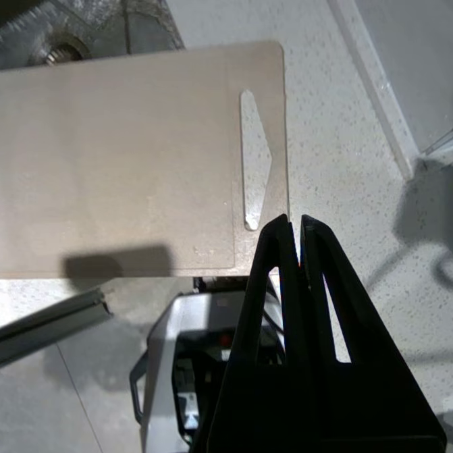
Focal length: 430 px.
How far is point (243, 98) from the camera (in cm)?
47.2
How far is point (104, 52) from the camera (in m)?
0.716
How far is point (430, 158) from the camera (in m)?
0.401
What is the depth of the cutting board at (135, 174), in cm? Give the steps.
Actual size: about 25.2 cm
Edges: (127, 57), (142, 275)
Size in pixels = sqrt((142 - 127)^2 + (275 - 57)^2) = 219 px
Distance from the camera = focal length * actual size / size in pixels = 430 * 25.2 / 219 = 49.5 cm
